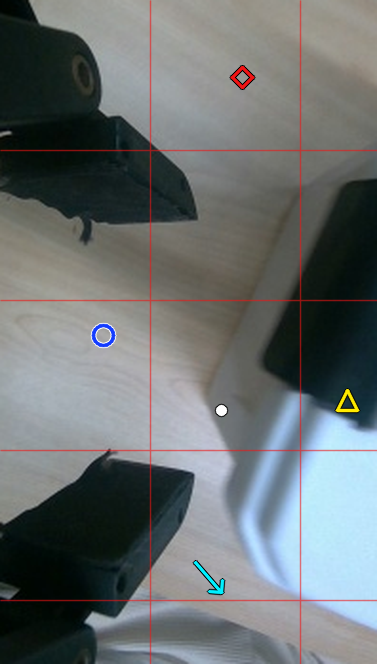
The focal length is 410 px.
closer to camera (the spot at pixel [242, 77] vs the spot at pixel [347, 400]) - the spot at pixel [347, 400]
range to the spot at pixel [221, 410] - 0.223 m
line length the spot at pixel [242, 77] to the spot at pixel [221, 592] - 0.323 m
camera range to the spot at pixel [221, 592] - 0.273 m
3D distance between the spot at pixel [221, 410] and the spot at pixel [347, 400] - 0.111 m
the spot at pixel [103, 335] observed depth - 0.247 m
